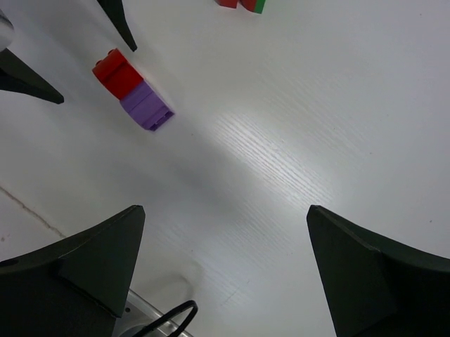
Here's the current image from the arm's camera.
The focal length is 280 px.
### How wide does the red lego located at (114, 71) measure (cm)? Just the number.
3.8

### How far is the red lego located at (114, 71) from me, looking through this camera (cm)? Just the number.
25.2

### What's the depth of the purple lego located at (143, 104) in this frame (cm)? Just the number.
25.3

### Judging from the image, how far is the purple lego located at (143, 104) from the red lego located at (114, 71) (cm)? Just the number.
4.0

